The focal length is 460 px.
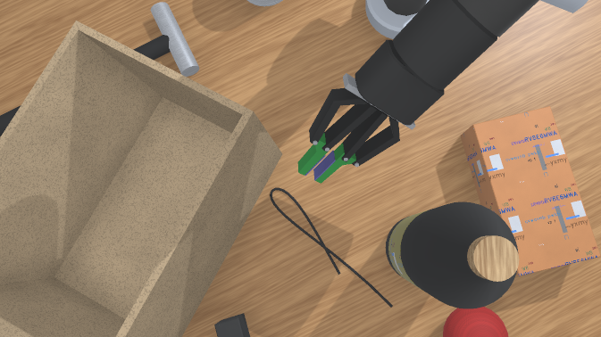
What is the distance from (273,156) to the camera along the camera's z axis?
1.970ft

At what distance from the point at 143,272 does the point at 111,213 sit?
94 mm

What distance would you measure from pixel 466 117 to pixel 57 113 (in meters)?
0.50

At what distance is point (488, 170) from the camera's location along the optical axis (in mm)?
555

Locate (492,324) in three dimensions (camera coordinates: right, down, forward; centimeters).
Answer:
(22.2, 18.1, 52.9)

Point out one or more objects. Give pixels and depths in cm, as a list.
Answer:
- box [530,188]: 54.8 cm
- bottle [455,254]: 33.7 cm

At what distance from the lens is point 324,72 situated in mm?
658

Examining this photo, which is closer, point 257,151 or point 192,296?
point 257,151

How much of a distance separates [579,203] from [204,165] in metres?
0.48

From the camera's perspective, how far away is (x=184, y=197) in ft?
2.12

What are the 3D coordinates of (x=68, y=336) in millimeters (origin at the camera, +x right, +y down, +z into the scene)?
(-247, 179, 508)

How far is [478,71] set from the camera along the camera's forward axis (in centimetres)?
63.9

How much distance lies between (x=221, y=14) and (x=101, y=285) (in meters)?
0.42

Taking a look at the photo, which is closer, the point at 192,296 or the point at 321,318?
the point at 192,296

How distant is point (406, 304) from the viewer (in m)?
0.60

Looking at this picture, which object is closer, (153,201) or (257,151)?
(257,151)

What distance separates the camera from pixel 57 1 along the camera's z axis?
0.71 metres

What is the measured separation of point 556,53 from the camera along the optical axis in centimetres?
63.4
